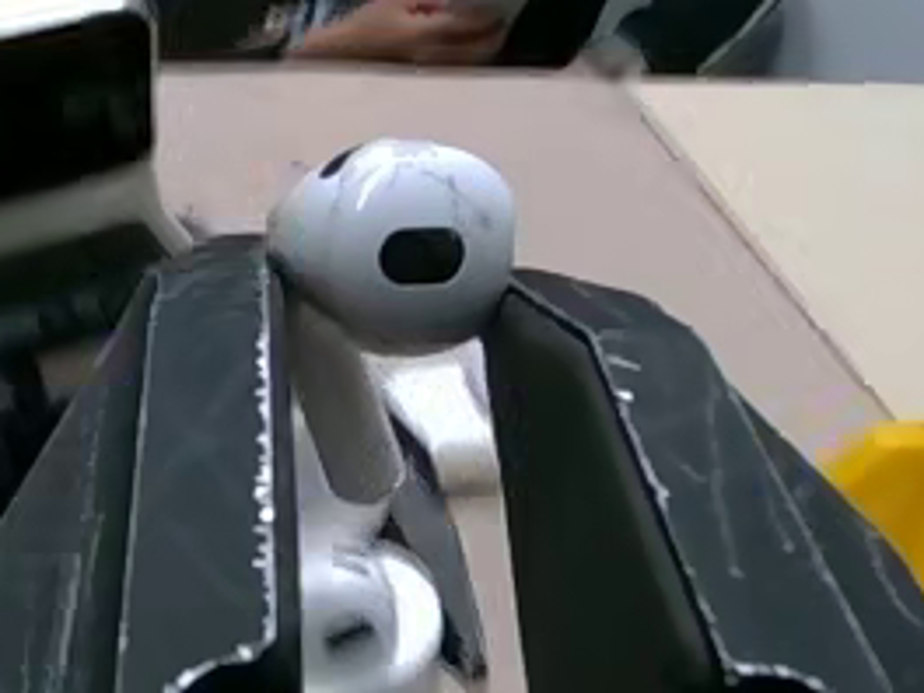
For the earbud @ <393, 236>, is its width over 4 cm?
No.
